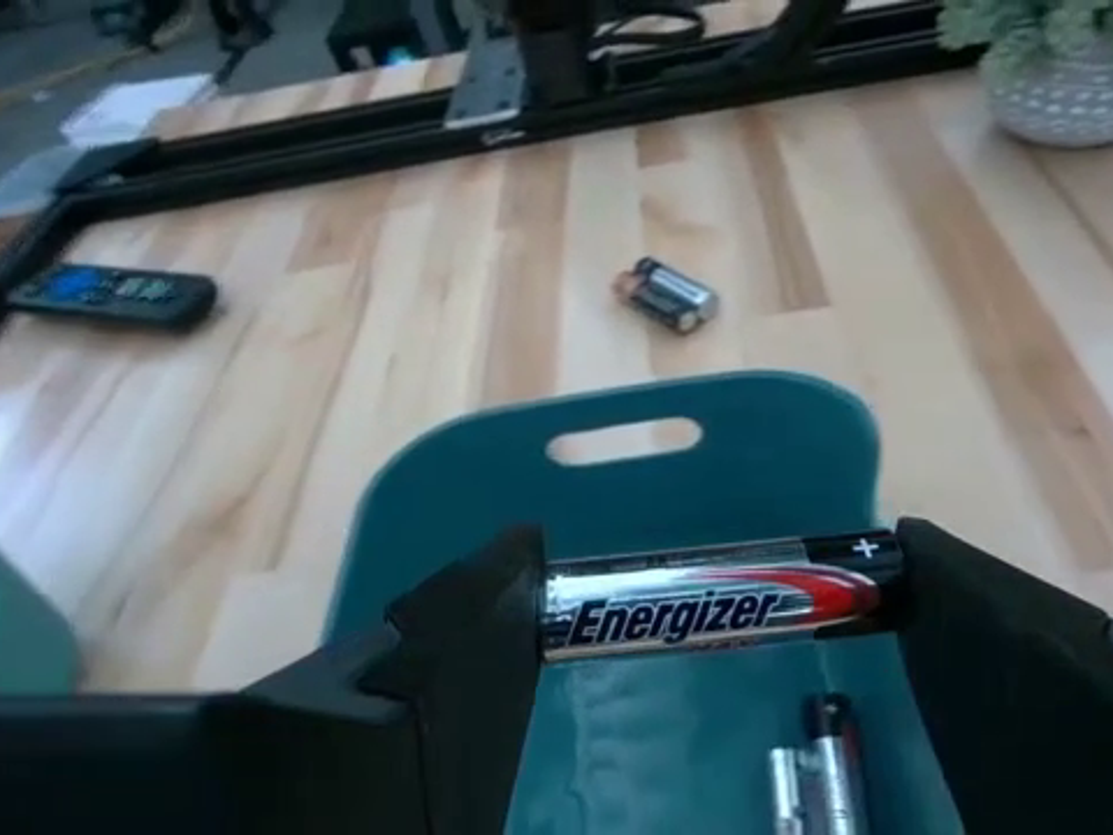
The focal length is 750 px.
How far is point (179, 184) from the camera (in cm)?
52.9
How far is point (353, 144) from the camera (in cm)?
52.1
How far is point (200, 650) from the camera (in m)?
0.281
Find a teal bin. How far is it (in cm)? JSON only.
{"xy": [655, 729], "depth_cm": 23.1}
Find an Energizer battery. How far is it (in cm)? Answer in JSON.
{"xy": [747, 592], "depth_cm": 9.6}
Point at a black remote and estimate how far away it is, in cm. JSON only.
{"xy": [103, 293], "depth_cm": 43.3}
